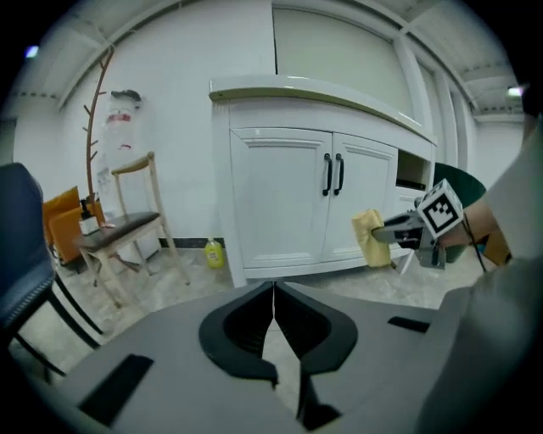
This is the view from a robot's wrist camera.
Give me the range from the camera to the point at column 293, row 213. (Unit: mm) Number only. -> 389
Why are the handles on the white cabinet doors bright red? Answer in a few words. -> They aren't red; they're black.
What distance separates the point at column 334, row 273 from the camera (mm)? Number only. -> 660
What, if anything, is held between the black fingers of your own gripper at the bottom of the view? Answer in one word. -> Nothing
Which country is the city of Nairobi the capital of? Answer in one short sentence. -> Nairobi is the capital of Kenya.
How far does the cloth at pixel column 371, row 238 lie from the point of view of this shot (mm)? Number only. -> 266
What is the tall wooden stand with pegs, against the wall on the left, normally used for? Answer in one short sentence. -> It is normally used for hanging coats, hats or bags.
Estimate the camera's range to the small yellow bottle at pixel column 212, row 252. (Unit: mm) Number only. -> 704
